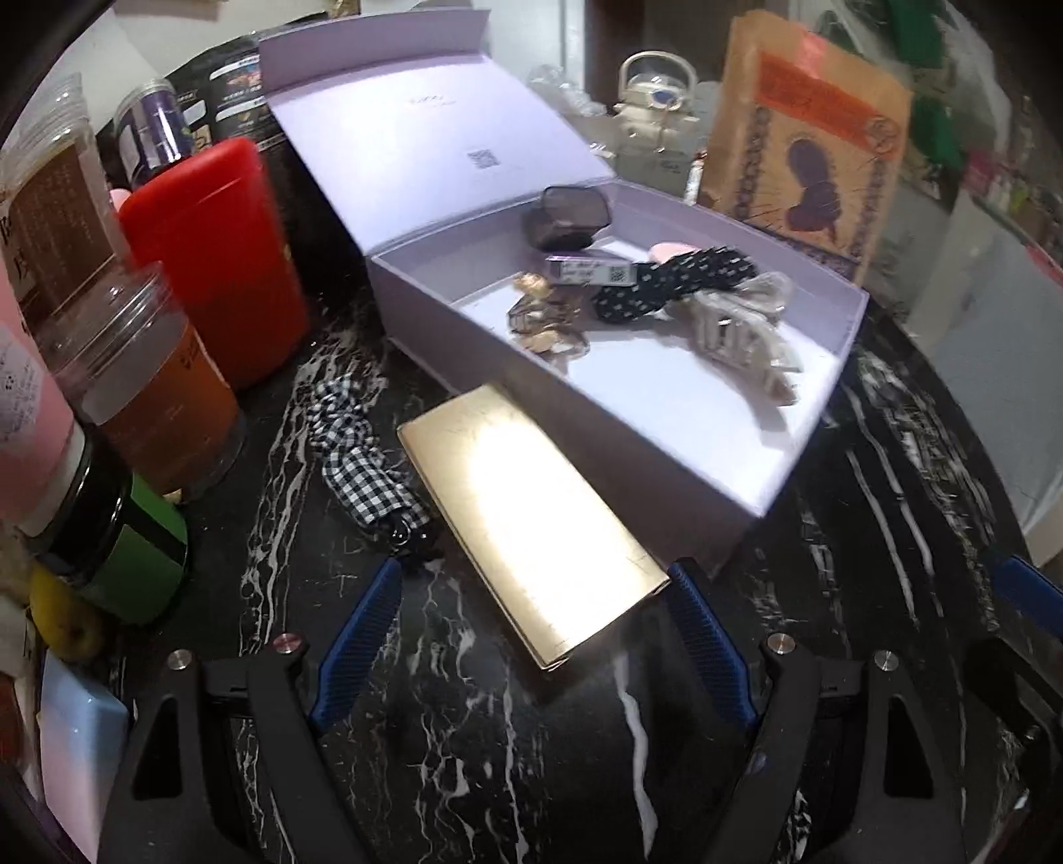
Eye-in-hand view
Does the gold case at pixel 531,526 surpass 0.84 inches in width? (Y/N)
Y
Which is the far one, the open lilac box or the dotted black scrunchie at pixel 671,287? Reply in plain English.
Checking the open lilac box against the dotted black scrunchie at pixel 671,287, the farther from the camera turns out to be the dotted black scrunchie.
Estimate the distance that separates the gold hair clip at pixel 545,321 and the gold case at pixel 531,526. Roughly is fine. Reply in plain English.
Straight-line distance, the gold hair clip to the gold case at pixel 531,526: 5 inches.
Which is farther away in this picture, the gold case at pixel 531,526 or the gold hair clip? Reply in plain English.
Of the gold case at pixel 531,526 and the gold hair clip, the more remote from the camera is the gold hair clip.
What depth does the camera see the small dark case at pixel 569,215 at? Roughly is fine. Reply in plain English.
From where the picture was taken, the small dark case at pixel 569,215 is about 9 inches away.
what depth is the checked scrunchie at pixel 367,458 at
Roughly is fine. Reply in plain English.
The scene depth at the checked scrunchie at pixel 367,458 is 6 inches.
